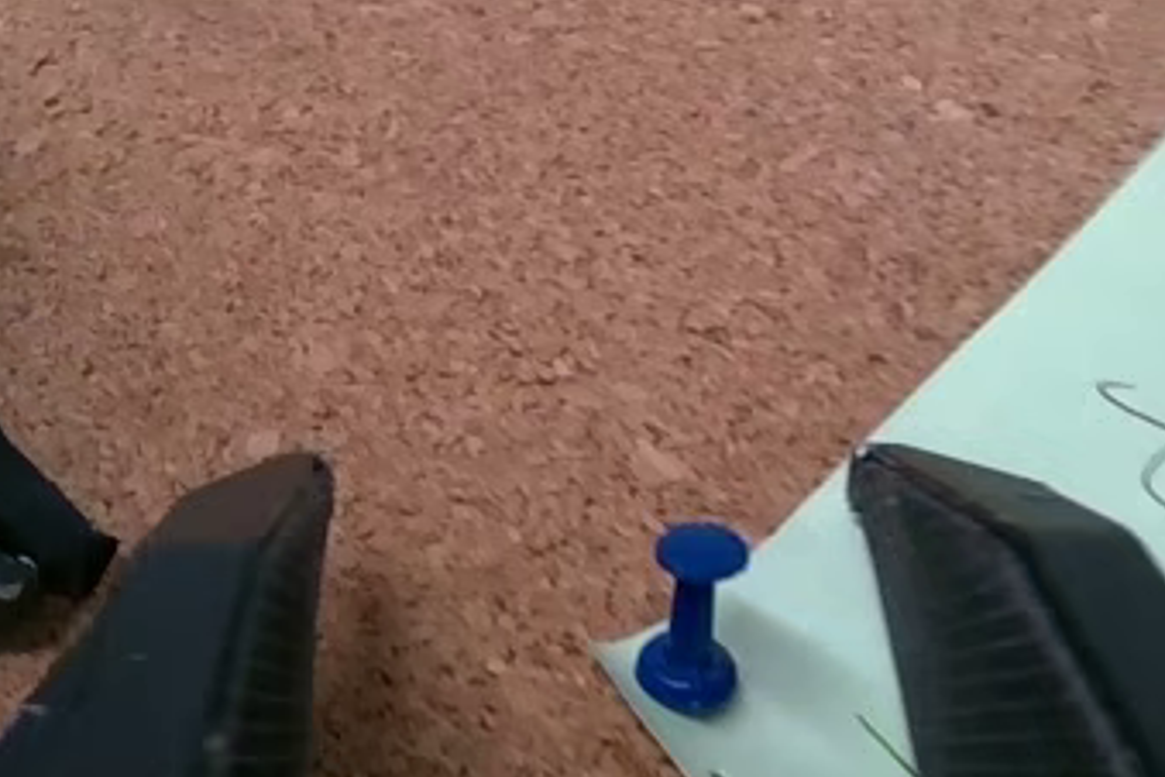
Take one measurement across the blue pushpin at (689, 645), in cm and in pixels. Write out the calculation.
Actual size: about 1.4 cm
Edge pixels: (683, 713), (702, 525)
Apparent size = sqrt((702 - 683)^2 + (713 - 525)^2) = 189 px
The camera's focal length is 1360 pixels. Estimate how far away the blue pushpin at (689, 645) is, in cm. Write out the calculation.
Distance from the camera = focal length * actual size / apparent size = 1360 * 1.4 / 189 = 10.1 cm
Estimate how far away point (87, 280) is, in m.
0.142
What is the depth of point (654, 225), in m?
0.140
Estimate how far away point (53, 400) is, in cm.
13.0
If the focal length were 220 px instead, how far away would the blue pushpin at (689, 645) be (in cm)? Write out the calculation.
Distance from the camera = focal length * actual size / apparent size = 220 * 1.4 / 189 = 1.6 cm
